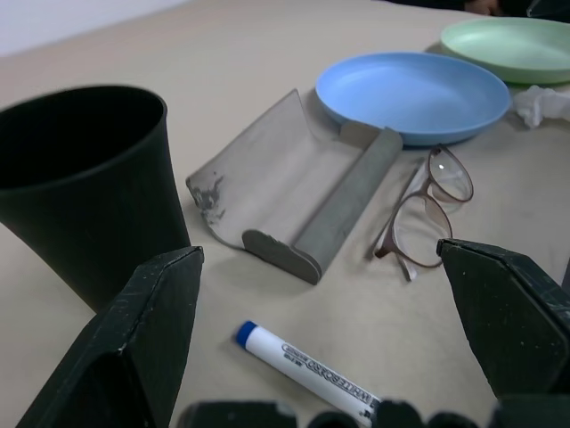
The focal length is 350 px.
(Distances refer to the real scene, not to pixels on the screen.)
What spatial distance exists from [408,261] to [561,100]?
0.236 metres

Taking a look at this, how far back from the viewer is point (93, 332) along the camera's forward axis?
2.40 inches

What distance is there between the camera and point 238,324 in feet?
0.638

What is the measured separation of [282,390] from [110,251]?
102 millimetres

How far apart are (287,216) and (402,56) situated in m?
0.288

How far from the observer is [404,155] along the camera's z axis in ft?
0.968

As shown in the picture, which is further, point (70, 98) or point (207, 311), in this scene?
point (207, 311)

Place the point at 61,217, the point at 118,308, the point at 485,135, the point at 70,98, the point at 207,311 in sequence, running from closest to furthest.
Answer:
the point at 118,308, the point at 61,217, the point at 70,98, the point at 207,311, the point at 485,135

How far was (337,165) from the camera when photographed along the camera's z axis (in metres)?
0.290

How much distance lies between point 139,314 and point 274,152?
222mm

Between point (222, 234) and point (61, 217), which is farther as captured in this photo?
point (222, 234)

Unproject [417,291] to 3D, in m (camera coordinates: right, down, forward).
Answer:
(0.077, 0.044, 0.205)

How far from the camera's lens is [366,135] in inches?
11.64

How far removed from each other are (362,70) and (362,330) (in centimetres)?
32.3

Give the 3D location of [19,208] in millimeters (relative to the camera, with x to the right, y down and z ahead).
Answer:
(-88, -2, 115)

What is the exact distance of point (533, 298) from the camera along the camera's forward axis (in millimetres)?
66

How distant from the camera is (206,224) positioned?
0.248 meters

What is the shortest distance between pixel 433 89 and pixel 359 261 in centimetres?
25.8

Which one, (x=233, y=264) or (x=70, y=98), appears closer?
(x=70, y=98)

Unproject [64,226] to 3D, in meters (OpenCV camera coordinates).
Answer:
(-0.080, 0.004, 0.126)

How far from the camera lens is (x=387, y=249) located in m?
0.218

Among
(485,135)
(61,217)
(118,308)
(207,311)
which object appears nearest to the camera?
(118,308)

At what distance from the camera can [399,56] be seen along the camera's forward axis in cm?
41.7
